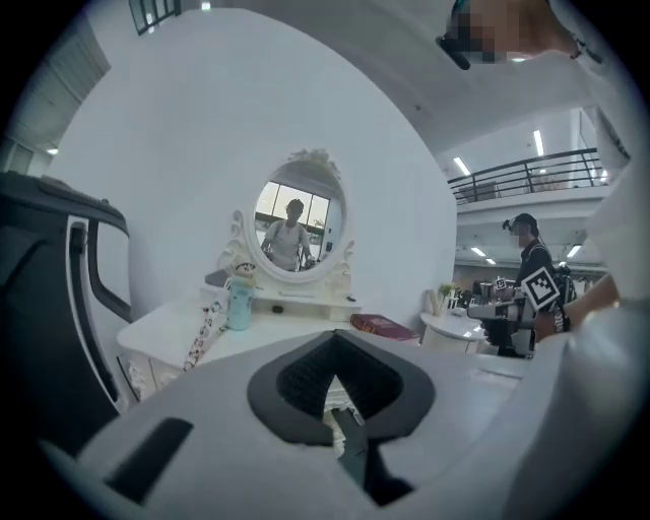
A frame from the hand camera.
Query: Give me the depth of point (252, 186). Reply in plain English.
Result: About 0.639 meters.
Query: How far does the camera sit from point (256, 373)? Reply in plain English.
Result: The depth is 0.057 meters.
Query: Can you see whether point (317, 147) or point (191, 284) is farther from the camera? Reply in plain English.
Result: Point (317, 147).
